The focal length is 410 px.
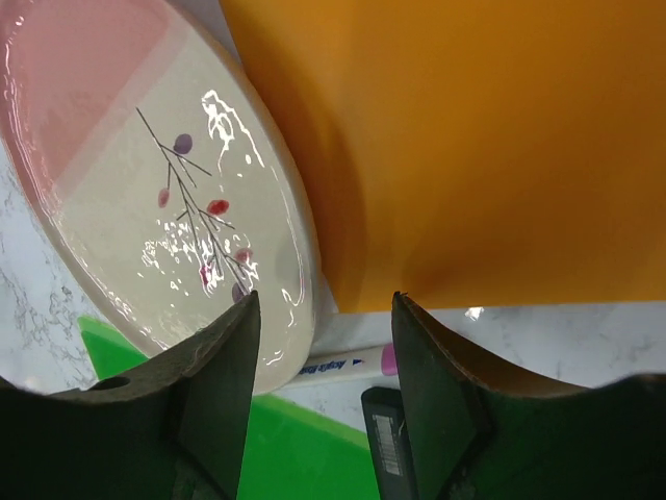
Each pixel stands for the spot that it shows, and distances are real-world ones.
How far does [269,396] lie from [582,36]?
0.216 m

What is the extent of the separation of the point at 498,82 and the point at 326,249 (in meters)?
0.083

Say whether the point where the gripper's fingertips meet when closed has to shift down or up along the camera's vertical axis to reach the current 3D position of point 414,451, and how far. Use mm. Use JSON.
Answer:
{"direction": "down", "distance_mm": 35}

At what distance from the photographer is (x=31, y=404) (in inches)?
1.58

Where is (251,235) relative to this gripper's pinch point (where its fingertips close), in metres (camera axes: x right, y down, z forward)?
(-0.029, -0.027, 0.009)

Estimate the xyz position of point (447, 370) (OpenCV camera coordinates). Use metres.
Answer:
(0.024, 0.024, 0.082)

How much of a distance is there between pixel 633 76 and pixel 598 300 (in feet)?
0.211

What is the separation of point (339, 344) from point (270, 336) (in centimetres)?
3.2

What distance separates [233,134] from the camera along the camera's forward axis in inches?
5.49

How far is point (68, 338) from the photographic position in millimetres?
343

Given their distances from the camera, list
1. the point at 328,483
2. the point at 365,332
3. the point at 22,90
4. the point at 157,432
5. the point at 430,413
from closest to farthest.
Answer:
the point at 157,432 < the point at 430,413 < the point at 365,332 < the point at 22,90 < the point at 328,483

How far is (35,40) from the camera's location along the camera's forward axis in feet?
0.566

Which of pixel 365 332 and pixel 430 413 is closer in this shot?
pixel 430 413

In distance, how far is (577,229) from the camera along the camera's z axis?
117 millimetres

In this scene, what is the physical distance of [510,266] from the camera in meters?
0.132

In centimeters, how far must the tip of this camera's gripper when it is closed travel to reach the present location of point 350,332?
3.5

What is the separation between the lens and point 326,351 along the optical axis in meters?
0.192

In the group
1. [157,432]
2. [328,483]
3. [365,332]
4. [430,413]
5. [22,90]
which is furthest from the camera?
[328,483]

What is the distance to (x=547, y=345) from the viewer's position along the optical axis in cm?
14.0

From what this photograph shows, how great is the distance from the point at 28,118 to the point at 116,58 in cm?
9.2

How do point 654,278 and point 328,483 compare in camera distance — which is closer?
point 654,278

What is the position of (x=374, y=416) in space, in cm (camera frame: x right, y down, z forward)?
(1.9, 7.5, 18.4)

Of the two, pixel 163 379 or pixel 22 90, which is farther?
pixel 22 90

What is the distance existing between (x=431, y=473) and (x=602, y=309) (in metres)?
0.076

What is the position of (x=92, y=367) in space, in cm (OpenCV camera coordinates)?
(-20.5, 10.0, 34.6)

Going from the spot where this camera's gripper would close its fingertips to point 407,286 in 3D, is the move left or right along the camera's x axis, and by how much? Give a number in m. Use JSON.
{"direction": "right", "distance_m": 0.031}

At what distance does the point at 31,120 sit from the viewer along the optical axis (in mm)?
208
